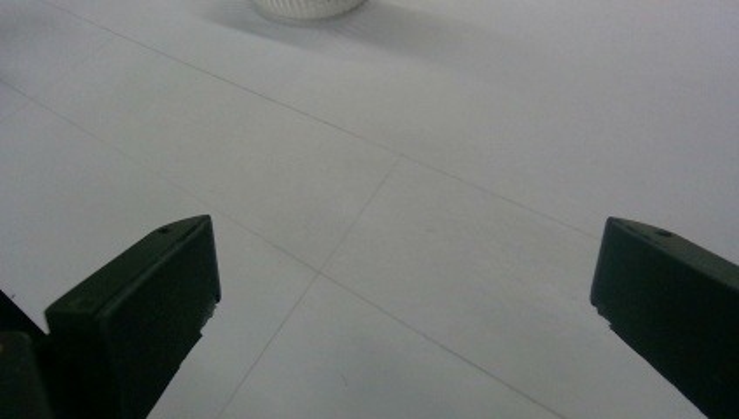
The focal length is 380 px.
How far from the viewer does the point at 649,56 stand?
0.871 ft

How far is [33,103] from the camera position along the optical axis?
1.030ft

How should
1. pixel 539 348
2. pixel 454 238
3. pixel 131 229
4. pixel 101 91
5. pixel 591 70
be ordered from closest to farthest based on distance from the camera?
pixel 539 348 → pixel 454 238 → pixel 131 229 → pixel 591 70 → pixel 101 91

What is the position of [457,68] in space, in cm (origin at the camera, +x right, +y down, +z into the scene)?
(6.6, -10.4, 27.9)

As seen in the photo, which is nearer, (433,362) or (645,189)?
(433,362)

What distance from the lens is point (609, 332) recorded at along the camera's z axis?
182 mm

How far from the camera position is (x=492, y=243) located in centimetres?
21.0

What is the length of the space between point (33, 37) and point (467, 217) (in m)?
0.44

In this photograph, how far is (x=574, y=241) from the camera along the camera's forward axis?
206mm

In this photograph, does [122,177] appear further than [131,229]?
Yes

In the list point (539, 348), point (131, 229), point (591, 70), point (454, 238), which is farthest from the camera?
point (591, 70)

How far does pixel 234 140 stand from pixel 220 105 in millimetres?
40

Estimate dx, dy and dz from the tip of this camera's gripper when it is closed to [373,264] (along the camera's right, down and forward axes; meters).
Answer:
(-0.006, 0.022, 0.099)

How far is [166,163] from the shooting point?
26.5cm

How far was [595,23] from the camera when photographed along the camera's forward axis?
0.29 metres

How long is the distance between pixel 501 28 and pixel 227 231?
255 mm

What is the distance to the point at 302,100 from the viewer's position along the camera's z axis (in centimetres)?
28.0

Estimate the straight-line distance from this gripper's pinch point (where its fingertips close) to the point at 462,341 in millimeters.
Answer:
102

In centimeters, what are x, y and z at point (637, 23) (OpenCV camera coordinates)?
(20.3, -14.1, 28.4)

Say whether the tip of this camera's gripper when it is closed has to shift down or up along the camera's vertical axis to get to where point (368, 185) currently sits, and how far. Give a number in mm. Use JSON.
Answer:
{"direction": "up", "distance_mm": 23}

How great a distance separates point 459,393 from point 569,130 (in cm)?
17.4

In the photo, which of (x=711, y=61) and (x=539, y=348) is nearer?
(x=539, y=348)

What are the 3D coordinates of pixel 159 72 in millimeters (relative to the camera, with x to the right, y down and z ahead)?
(-176, -116, 317)

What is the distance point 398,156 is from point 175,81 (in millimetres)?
201

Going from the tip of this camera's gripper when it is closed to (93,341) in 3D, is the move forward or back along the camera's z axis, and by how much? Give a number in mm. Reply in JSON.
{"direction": "back", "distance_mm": 57}

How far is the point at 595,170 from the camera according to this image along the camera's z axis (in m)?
0.23

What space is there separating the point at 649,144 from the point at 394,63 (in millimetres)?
178
